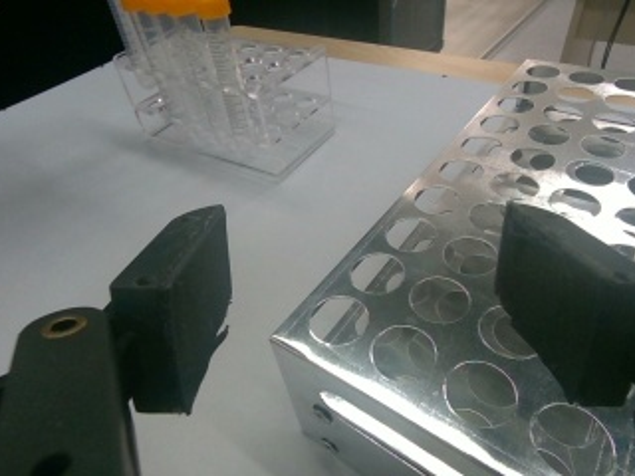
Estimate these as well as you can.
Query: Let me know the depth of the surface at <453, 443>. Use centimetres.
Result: 10.8
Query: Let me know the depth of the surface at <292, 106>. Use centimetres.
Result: 31.9
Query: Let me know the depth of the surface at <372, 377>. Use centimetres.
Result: 12.3
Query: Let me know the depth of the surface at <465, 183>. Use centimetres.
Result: 18.1
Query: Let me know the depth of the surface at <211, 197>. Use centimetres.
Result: 32.1
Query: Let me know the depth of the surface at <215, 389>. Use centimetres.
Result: 20.8
